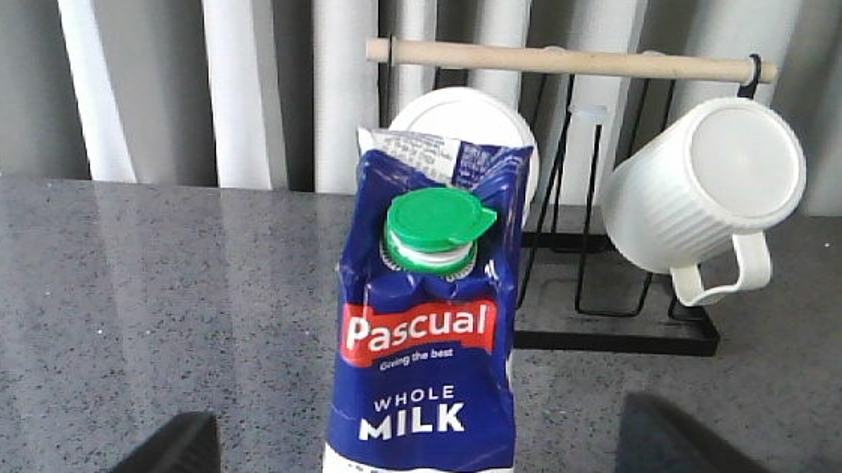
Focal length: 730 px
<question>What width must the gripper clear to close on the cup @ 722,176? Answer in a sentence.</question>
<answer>The real-world width of the cup @ 722,176 is close to 0.111 metres.</answer>
